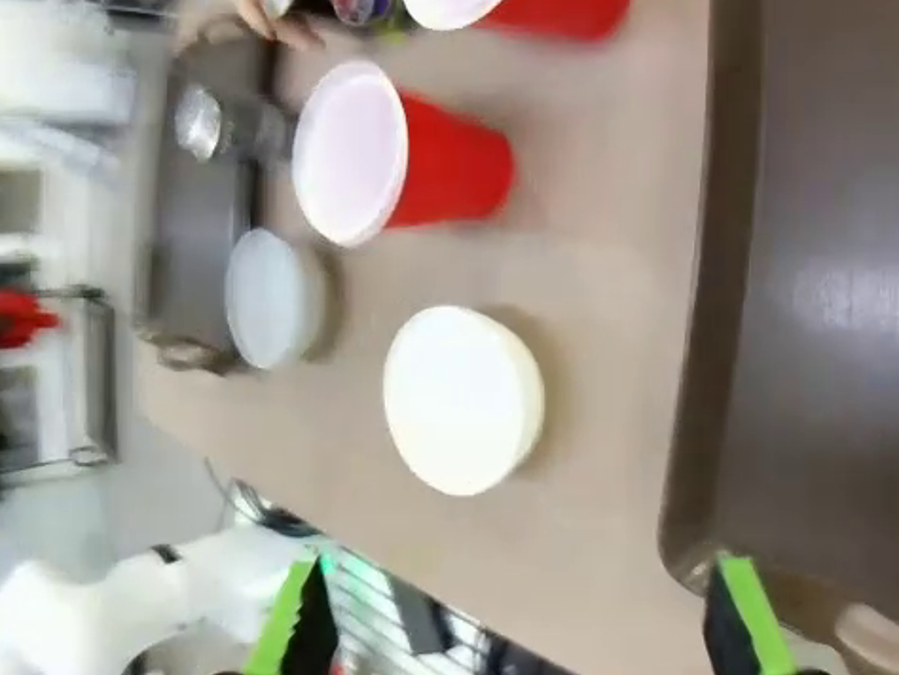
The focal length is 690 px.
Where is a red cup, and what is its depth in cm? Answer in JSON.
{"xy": [384, 162], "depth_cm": 34.0}
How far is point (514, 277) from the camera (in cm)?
42.5
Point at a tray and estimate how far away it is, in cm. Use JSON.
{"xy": [894, 408], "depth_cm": 28.4}
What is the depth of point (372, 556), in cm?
54.7
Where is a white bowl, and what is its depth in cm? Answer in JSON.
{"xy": [275, 291], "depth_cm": 53.5}
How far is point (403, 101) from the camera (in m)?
0.331
